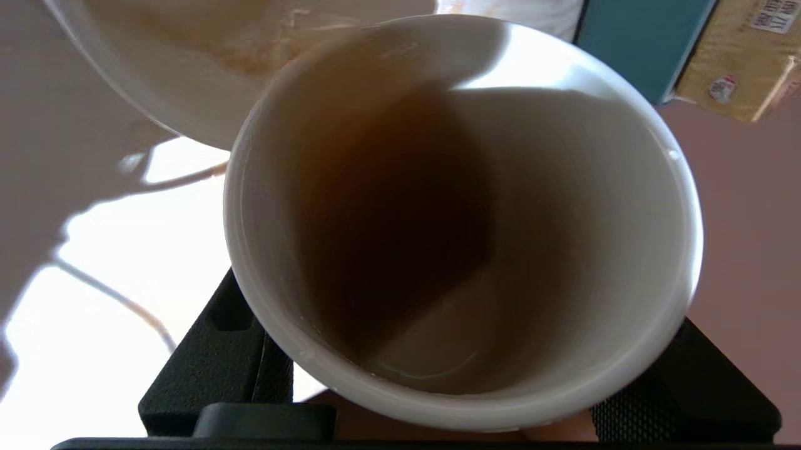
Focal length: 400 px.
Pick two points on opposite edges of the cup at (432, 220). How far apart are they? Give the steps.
Physical span ≈ 6.8 cm
Edge pixels: (225, 207), (701, 238)
Span in the image = √((701 − 225)² + (238 − 207)²) = 477 px
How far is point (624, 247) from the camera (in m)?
0.071
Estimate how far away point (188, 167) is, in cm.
19.8
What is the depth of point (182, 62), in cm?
17.0
